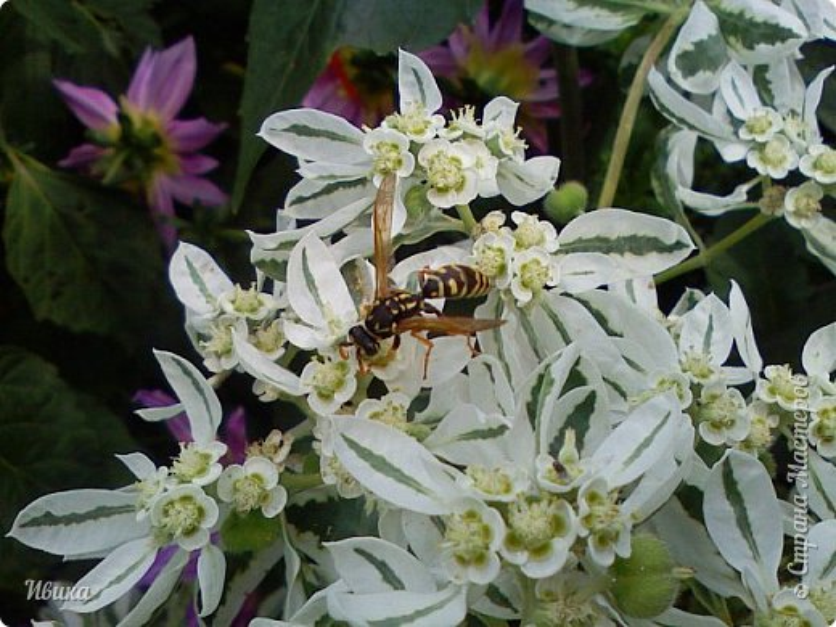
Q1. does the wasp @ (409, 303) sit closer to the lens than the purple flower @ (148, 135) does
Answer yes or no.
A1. Yes

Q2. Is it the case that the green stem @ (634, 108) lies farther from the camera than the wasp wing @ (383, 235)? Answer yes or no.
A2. Yes

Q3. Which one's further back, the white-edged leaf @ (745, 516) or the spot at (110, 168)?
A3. The spot at (110, 168)

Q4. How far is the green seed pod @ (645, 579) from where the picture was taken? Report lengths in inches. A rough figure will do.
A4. 7 in

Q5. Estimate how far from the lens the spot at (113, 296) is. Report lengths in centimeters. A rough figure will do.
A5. 27 cm

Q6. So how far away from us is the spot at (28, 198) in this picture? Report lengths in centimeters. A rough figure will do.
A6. 28 cm

